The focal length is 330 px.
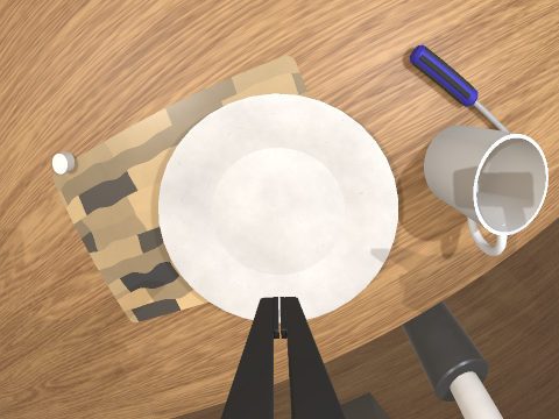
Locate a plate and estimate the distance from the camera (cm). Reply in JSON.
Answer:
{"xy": [277, 205], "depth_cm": 31.2}

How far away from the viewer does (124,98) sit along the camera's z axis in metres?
0.285

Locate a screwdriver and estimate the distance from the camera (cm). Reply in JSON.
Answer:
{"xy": [450, 80], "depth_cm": 25.6}

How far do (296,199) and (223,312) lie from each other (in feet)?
0.514

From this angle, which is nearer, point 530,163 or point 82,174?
point 530,163

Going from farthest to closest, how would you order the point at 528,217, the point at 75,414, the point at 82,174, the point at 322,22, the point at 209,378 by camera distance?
the point at 75,414 > the point at 209,378 > the point at 82,174 > the point at 322,22 > the point at 528,217

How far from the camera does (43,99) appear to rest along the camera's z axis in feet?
0.928

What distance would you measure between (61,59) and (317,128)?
0.283m

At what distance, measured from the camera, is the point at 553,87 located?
270mm

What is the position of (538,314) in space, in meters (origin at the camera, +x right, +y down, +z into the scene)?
(1.477, 0.600, 1.380)

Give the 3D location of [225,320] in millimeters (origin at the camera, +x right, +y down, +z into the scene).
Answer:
(-63, 129, 359)

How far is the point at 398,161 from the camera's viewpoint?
11.91 inches

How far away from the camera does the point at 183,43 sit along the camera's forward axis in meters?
0.271

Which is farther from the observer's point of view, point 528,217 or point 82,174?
point 82,174

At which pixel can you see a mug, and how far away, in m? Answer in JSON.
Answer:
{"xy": [499, 182], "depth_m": 0.279}

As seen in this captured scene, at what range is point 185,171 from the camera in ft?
0.954

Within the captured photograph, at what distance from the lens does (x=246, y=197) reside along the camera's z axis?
31.0 cm

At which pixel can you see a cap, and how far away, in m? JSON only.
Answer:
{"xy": [63, 162], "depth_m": 0.290}

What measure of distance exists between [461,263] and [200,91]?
1.108ft

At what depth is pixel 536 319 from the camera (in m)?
1.390

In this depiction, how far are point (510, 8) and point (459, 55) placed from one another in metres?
0.101
